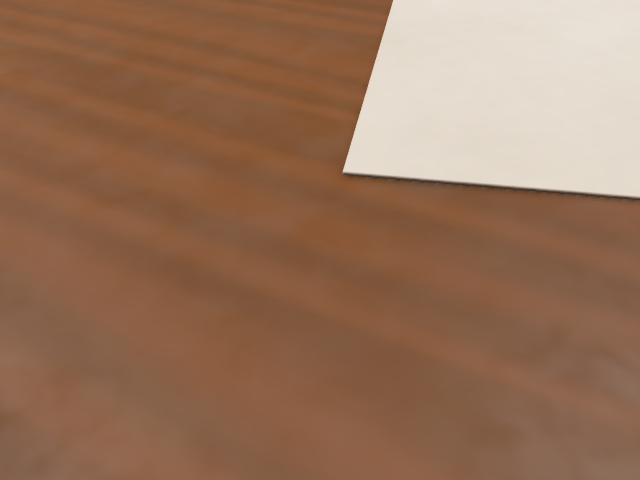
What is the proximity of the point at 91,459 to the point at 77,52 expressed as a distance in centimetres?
40.9

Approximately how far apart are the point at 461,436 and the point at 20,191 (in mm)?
302

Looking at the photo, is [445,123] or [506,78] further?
[506,78]

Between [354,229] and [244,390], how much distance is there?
0.114 meters

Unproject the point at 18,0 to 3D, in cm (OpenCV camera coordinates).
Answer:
(-34.0, -27.0, 61.4)

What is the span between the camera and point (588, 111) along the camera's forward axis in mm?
382

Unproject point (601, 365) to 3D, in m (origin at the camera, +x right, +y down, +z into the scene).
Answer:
(0.122, 0.055, 0.237)

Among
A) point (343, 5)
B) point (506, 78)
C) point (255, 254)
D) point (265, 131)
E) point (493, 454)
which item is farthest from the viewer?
point (343, 5)

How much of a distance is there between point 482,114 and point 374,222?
13.7cm

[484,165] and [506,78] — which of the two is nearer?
[484,165]

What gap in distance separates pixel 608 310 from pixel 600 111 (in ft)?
0.603

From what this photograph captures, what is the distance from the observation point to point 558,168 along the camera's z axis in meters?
0.336

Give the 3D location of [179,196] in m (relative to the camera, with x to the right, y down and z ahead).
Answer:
(-0.087, -0.027, 0.338)

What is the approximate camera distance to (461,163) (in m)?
0.344

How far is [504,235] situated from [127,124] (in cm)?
27.9

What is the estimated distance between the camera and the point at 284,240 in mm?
304

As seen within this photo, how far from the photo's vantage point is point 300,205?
0.326 meters

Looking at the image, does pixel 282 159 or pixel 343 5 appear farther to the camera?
pixel 343 5

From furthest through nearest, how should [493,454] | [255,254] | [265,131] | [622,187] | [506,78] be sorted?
1. [506,78]
2. [265,131]
3. [622,187]
4. [255,254]
5. [493,454]

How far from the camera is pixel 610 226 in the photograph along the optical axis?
0.984ft

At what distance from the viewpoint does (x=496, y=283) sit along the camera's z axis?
0.274 m

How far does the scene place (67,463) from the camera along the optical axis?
0.708ft

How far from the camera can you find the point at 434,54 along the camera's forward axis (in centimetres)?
45.8
